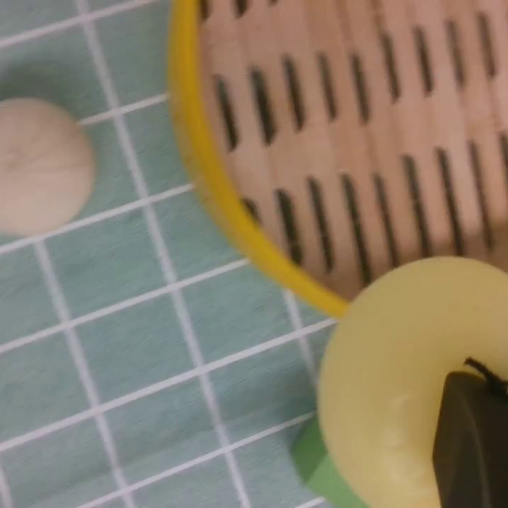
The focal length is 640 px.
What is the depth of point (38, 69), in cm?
26.8
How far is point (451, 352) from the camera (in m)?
0.11
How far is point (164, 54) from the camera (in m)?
0.27
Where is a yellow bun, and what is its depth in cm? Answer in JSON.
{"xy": [23, 152], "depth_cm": 24.1}
